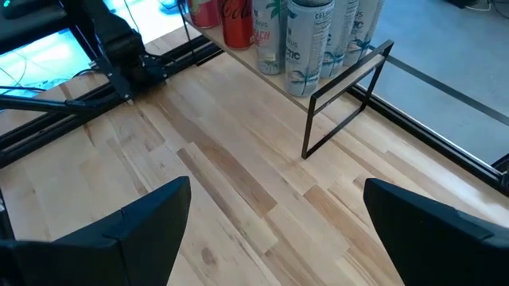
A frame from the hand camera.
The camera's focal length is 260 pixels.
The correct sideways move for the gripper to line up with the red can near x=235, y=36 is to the left.
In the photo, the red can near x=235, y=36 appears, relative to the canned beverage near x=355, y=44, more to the left.
